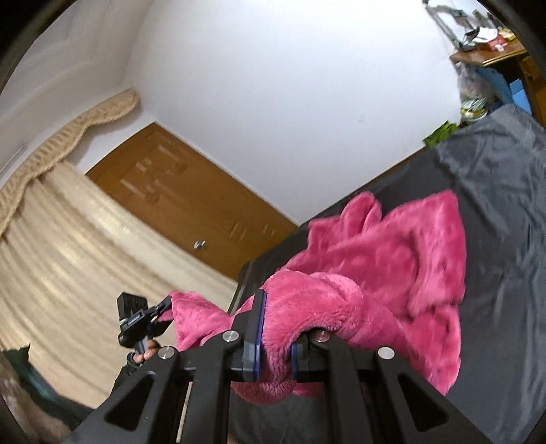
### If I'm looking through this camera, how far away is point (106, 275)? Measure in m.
Estimated at 0.912 metres.

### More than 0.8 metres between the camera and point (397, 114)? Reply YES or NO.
YES

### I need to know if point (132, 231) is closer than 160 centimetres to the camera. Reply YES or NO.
YES

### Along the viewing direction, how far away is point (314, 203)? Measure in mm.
1935 millimetres or so.

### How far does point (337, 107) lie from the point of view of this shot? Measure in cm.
Its depth is about 121.2 centimetres.

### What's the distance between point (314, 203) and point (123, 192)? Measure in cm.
My estimate is 163.9 centimetres.

